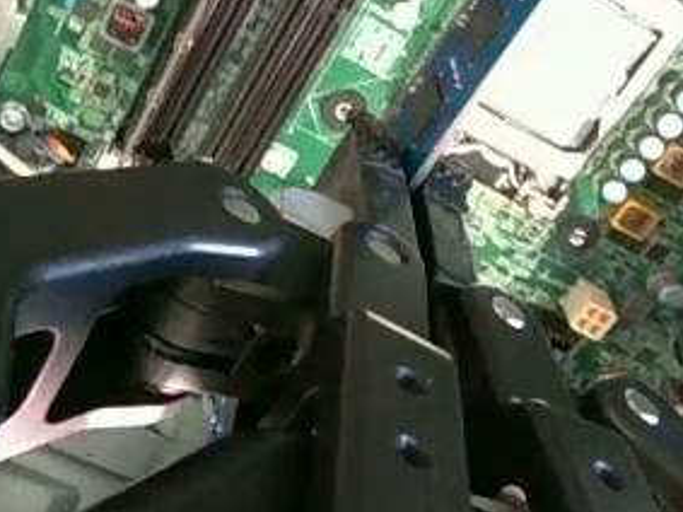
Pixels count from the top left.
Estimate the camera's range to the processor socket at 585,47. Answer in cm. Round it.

It's roughly 23 centimeters from the lens.

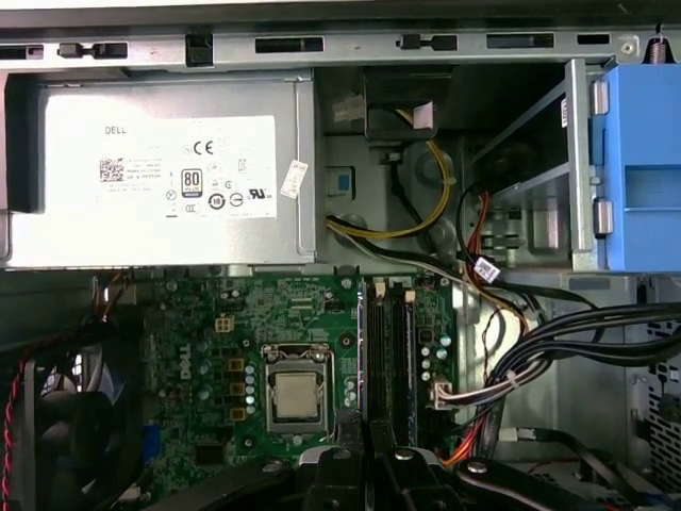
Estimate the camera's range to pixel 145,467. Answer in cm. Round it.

It's roughly 31 centimeters from the lens.

